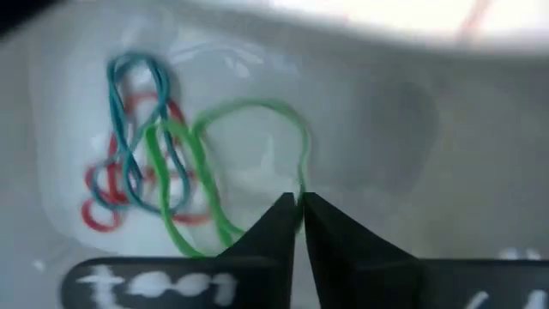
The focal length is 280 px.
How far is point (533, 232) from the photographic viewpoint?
11.8 cm

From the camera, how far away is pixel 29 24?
0.389 ft

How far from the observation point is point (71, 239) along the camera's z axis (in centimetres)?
15.9

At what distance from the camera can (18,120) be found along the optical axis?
13.6 centimetres

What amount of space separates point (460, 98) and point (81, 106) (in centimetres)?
16.1

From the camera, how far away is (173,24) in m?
0.110

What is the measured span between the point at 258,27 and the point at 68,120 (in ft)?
0.325

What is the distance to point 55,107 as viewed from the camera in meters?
0.128

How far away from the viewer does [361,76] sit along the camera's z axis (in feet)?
0.351

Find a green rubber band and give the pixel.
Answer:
(199, 154)

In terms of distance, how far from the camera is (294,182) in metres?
0.124

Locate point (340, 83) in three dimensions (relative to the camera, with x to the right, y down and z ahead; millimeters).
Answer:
(25, -28, 108)

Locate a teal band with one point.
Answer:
(129, 102)

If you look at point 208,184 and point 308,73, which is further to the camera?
point 208,184

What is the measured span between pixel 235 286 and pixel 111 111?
0.119 m

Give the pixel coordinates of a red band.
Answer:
(98, 214)

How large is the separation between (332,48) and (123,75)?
89mm

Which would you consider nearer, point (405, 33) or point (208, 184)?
point (405, 33)

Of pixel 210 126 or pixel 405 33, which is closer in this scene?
pixel 405 33

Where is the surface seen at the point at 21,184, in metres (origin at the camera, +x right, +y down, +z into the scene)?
(-0.138, 0.015, 0.149)
